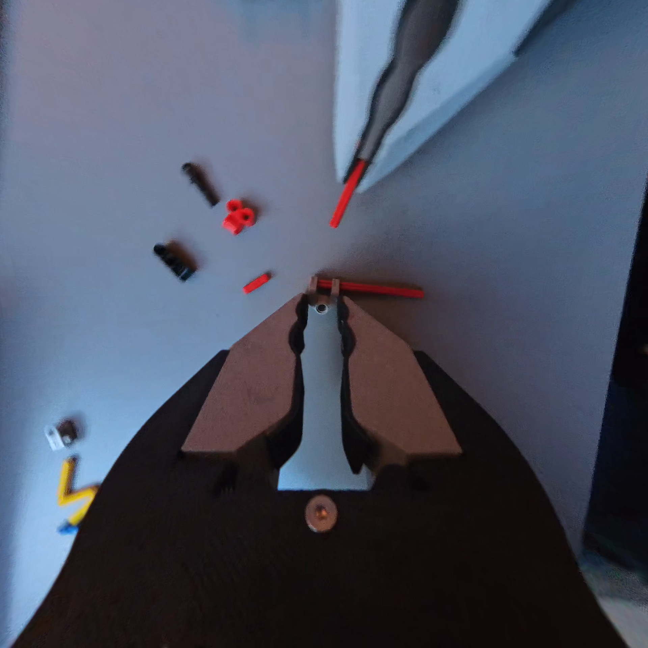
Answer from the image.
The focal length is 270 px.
Operator: Out of point (136, 347) and point (393, 14), which one is the farther away?
Robot: Point (136, 347).
Operator: What is the true 3D distance from point (644, 366) to point (478, 70)?
Robot: ~19.4 centimetres.
Operator: In this picture, how far from the camera is point (285, 117)?
Robot: ~15.0 centimetres.
Operator: Along the viewing direction, how far away is point (644, 366)?
Robot: ~16.4 centimetres.
